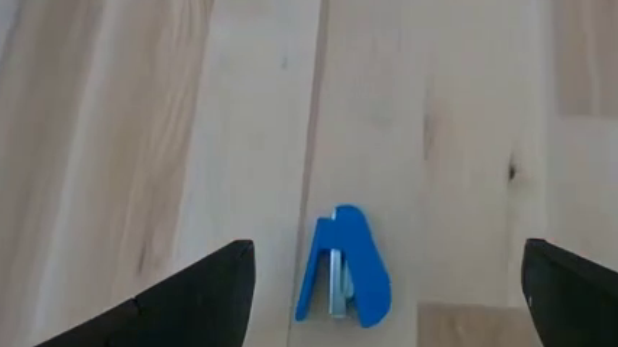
The small blue stapler at (345, 272) is positioned to the gripper's left.
Measured along the approach axis, the fingertips are short of the small blue stapler at (345, 272) by 3 centimeters.
